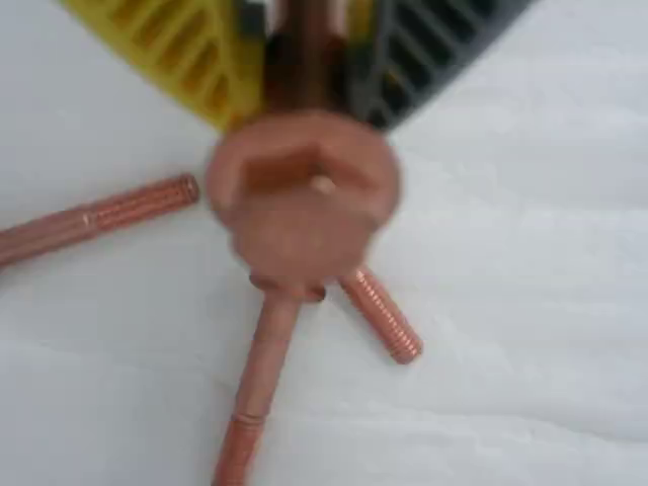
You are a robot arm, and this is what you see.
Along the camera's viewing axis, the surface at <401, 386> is seven inches out.
